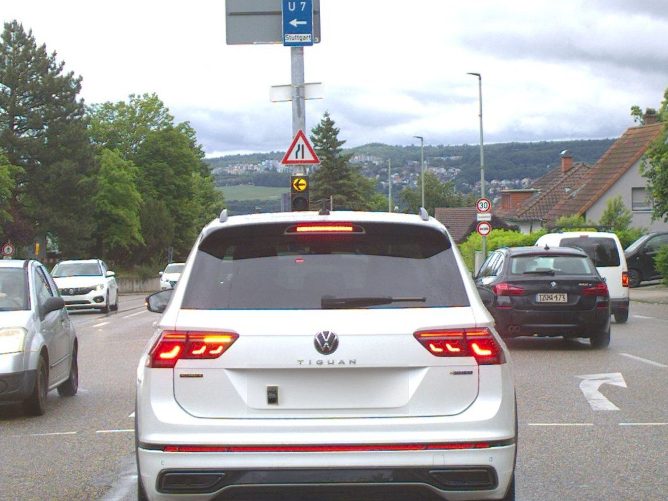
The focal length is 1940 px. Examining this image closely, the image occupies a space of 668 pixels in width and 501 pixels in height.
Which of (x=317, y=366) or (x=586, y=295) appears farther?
(x=586, y=295)

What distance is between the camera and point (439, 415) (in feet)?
28.4

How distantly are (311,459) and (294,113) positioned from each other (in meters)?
32.5

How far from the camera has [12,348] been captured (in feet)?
58.4

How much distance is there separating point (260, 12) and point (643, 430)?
86.2 feet

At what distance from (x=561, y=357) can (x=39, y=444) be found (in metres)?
11.5

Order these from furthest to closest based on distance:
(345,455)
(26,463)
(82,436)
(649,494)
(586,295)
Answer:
1. (586,295)
2. (82,436)
3. (26,463)
4. (649,494)
5. (345,455)

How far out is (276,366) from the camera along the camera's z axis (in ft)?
28.2

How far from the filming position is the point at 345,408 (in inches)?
339

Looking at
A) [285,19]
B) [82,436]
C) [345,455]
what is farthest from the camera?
[285,19]

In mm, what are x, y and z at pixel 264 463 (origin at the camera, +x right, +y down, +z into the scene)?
(-307, 934, 8556)

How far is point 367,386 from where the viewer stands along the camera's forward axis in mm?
8622

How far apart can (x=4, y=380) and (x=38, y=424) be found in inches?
37.7

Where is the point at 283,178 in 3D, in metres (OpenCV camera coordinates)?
(-1.07, -1.50, 40.61)

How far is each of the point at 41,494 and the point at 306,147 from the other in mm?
29022

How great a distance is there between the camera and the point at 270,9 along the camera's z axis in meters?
40.9

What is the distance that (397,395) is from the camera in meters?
8.68

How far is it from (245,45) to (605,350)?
15650 millimetres

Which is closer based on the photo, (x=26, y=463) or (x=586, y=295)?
(x=26, y=463)

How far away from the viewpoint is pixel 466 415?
8668 millimetres

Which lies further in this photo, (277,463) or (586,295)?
(586,295)

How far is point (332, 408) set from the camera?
28.2 ft

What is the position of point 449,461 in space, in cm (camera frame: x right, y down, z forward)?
(51, 93, 861)
